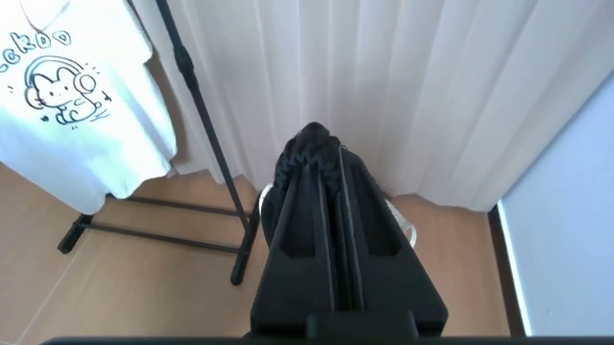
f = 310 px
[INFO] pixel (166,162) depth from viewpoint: 109 centimeters
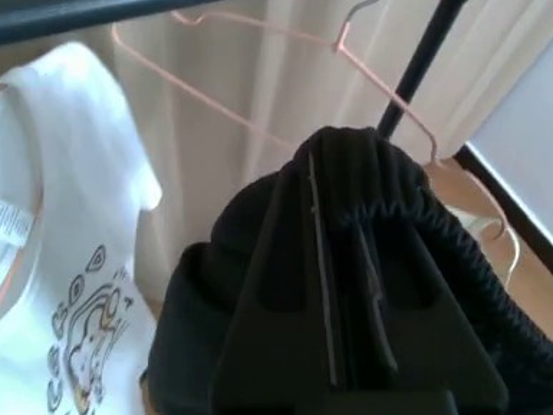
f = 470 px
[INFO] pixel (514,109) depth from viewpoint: 145 centimeters
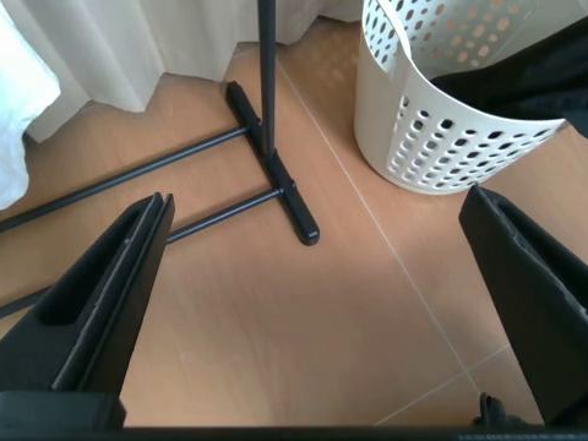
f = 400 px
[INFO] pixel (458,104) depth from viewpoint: 52 centimeters
